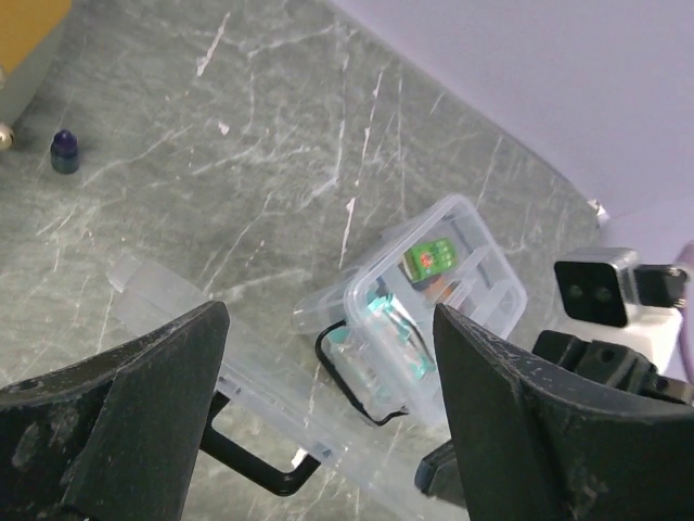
Question: How far do I shift left or right to line up with the small dark blue bottle (cm)?
Answer: 23.0 cm to the left

Question: Along the line the hand is pointing, how far ahead of the fingertips does the small dark blue bottle lie (cm)?
Answer: about 20.3 cm

